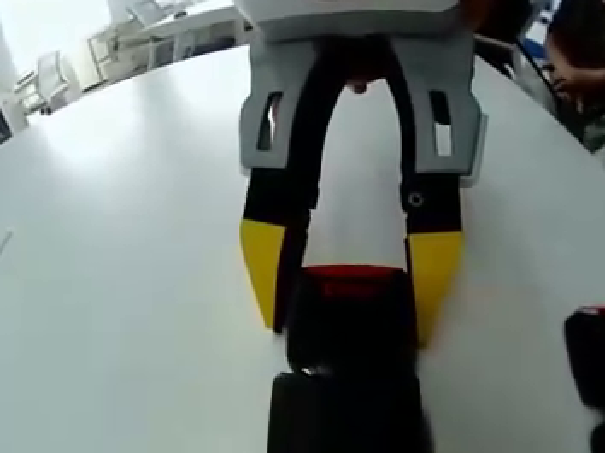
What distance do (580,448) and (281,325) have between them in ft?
0.476

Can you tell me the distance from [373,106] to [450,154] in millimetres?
208

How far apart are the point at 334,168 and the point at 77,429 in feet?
0.723

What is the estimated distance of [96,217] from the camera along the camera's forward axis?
25.7cm

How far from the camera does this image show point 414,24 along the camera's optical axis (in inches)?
4.66

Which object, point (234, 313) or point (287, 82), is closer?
point (287, 82)

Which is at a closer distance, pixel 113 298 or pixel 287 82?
pixel 287 82

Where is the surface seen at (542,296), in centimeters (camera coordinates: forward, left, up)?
(15.3, -12.2, -2.9)

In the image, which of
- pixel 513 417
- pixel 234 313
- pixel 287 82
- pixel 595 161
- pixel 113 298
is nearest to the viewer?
pixel 513 417

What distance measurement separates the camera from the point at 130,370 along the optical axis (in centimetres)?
15.3

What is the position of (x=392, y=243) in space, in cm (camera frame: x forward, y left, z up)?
(19.0, -4.8, -0.8)

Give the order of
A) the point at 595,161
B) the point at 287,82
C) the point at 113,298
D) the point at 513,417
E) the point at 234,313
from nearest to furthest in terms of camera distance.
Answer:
the point at 513,417 < the point at 287,82 < the point at 234,313 < the point at 113,298 < the point at 595,161

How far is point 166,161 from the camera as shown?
0.973 ft

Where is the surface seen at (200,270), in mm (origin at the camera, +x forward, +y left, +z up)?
(194, 56, -23)

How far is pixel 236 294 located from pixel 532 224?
178mm

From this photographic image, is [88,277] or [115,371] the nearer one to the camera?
[115,371]

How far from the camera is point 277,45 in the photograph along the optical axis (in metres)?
0.146

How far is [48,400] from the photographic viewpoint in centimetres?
14.6

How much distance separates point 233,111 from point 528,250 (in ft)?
0.954

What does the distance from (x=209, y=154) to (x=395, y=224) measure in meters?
0.167

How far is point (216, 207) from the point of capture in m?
0.234

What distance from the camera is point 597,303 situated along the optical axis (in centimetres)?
14.5

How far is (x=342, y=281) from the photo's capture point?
0.458 feet
